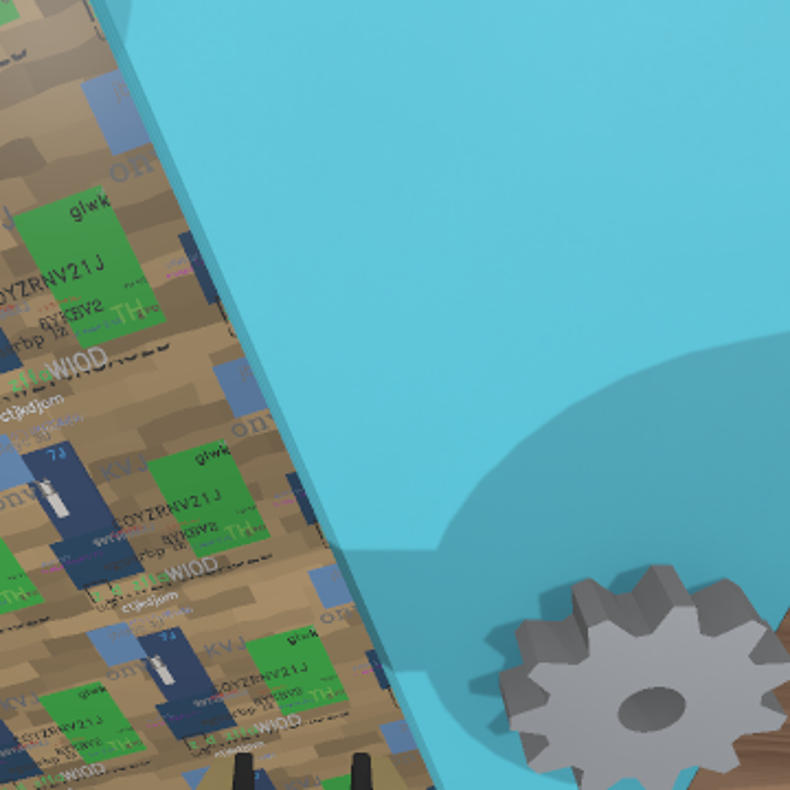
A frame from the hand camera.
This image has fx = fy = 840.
Give me the side offset to the gear, measured from the fingertips.
A. left: 4.8 centimeters
B. right: 4.8 centimeters
B

Work out how much the end effector should move sideways and vertically to point at pixel (x=611, y=565).
A. right: 4.6 centimeters, up: 1.9 centimeters
B. left: 4.6 centimeters, up: 1.9 centimeters
A

distance from fingertips to pixel (x=461, y=587)?
A. 0.7 centimeters
B. 3.6 centimeters
C. 2.1 centimeters
D. 1.2 centimeters
B

